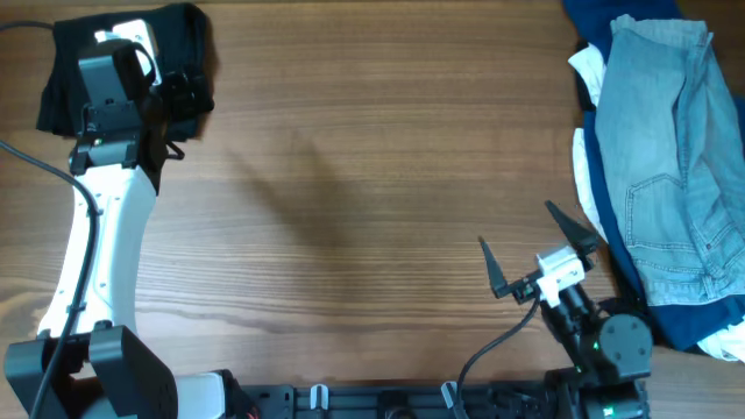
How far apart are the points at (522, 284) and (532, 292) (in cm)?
1.6
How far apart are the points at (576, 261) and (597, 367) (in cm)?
14.0
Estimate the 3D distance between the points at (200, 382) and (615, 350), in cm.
46.4
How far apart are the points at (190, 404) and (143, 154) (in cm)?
27.4
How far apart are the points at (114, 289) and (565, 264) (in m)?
0.522
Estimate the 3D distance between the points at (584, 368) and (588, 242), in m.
0.148
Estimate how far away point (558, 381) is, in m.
0.695
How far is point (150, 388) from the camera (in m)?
0.432
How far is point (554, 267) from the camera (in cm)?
68.7
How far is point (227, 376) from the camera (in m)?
0.704
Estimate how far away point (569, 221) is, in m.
0.658
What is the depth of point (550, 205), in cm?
67.9
